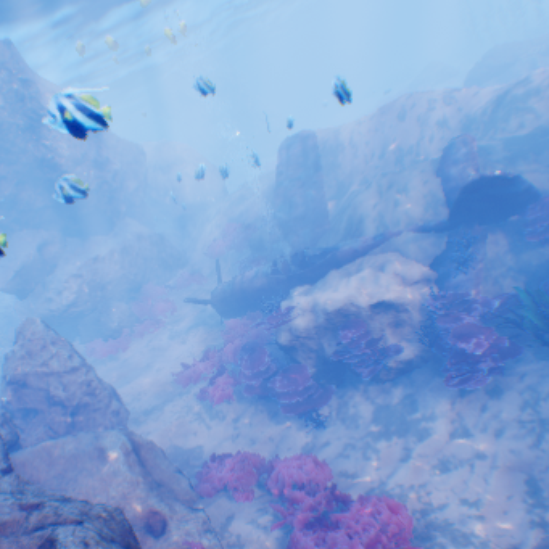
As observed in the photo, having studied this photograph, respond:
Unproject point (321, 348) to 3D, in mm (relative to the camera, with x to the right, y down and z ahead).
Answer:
(1136, 1965, 13261)

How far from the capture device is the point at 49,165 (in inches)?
857

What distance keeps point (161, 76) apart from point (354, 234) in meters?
50.9

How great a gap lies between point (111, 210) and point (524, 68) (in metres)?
22.9

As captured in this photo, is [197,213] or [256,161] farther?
[197,213]

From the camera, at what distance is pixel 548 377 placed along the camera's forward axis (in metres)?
10.1

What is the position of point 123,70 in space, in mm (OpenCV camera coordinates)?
(-12737, -16617, 43592)

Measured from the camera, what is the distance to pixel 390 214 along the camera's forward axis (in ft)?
48.0

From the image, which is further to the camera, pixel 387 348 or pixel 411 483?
pixel 387 348

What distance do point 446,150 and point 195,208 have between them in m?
21.4

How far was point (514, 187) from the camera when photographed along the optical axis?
1232cm

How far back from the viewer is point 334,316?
41.9ft

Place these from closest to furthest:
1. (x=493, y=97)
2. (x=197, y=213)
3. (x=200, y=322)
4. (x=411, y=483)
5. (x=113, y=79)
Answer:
(x=411, y=483)
(x=493, y=97)
(x=200, y=322)
(x=197, y=213)
(x=113, y=79)

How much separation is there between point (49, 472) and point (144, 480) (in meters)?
2.28

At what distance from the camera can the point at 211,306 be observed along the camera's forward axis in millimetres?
19528

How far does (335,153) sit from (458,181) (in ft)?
27.1

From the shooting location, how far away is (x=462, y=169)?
14187 mm

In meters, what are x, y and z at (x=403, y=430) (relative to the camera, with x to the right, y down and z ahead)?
(2.76, 3.46, 11.25)

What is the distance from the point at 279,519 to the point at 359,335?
4864mm

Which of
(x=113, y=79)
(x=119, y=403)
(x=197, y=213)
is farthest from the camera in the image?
(x=113, y=79)

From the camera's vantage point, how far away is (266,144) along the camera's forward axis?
188 feet

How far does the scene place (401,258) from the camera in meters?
14.0

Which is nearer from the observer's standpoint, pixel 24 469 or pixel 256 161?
pixel 24 469
